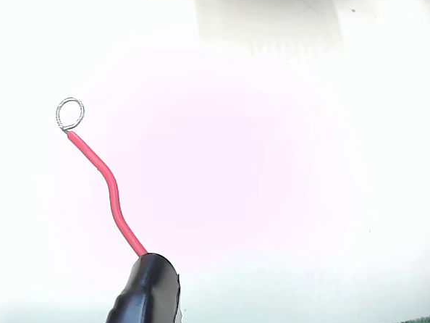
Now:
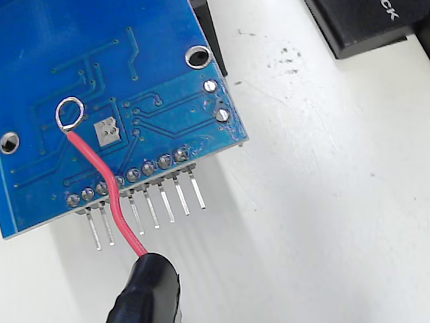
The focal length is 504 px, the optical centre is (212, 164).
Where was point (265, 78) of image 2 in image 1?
out of view
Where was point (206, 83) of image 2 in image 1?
out of view
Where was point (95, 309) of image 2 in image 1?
[209, 72]
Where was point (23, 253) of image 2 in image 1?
[161, 28]
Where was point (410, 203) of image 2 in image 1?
out of view
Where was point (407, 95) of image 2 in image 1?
out of view
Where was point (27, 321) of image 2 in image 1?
[143, 71]
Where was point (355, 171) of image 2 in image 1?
[413, 49]
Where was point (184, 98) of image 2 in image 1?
out of view
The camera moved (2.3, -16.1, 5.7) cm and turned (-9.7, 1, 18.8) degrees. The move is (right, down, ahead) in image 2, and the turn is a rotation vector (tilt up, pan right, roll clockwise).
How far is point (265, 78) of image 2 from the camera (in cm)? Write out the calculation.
Match in image 1: out of view, so can't triangulate
Depth by eye ≈ 23.0 cm
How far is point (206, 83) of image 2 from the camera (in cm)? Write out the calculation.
Match in image 1: out of view, so can't triangulate
Depth by eye ≈ 14.8 cm
